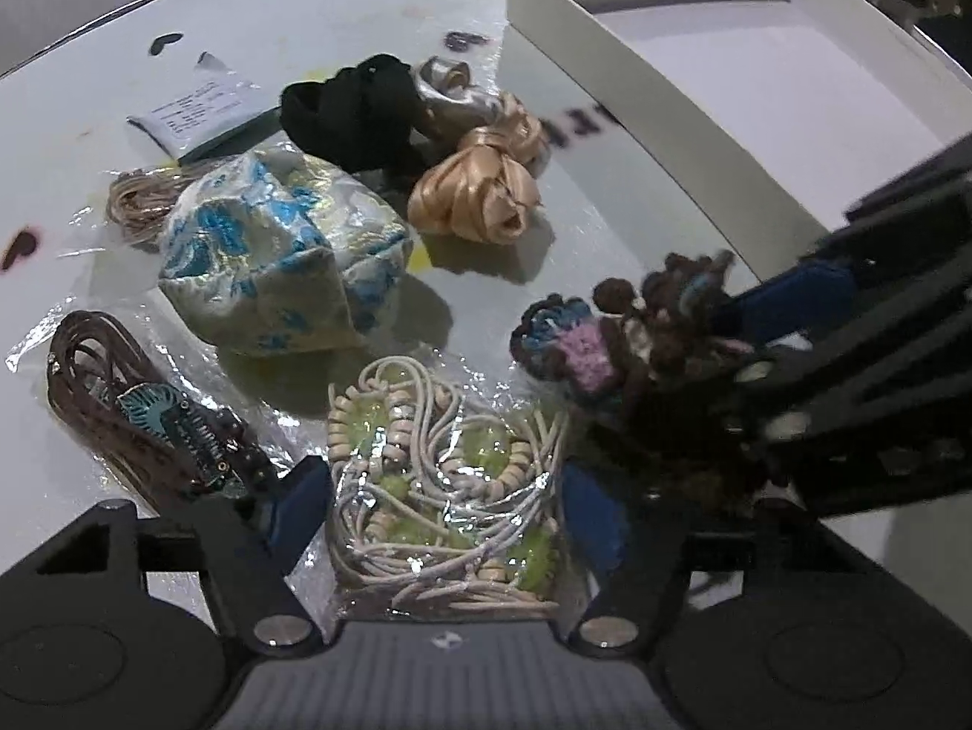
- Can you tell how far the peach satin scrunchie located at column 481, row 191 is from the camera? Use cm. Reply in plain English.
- As far as I can tell, the peach satin scrunchie located at column 481, row 191 is 20.4 centimetres from the camera.
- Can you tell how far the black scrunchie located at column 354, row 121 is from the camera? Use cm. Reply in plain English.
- As far as I can tell, the black scrunchie located at column 354, row 121 is 21.5 centimetres from the camera.
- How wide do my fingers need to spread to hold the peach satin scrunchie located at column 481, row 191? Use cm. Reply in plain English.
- The span of the peach satin scrunchie located at column 481, row 191 from edge to edge is 4.0 centimetres.
